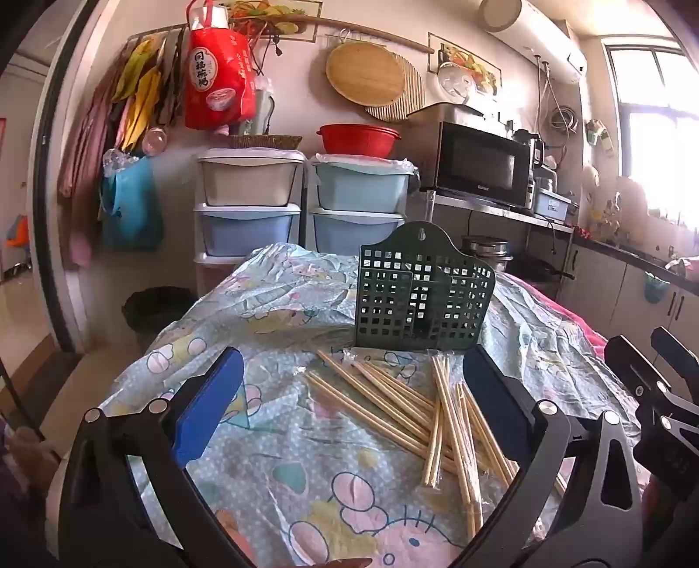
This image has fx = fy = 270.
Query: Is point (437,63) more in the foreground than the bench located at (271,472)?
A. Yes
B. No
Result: B
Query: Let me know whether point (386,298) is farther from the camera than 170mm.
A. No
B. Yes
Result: B
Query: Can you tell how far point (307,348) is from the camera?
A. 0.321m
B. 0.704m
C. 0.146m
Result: A
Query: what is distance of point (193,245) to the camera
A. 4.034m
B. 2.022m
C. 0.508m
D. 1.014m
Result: D
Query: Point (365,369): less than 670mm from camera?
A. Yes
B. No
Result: A
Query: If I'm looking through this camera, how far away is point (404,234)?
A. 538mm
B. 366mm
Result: B
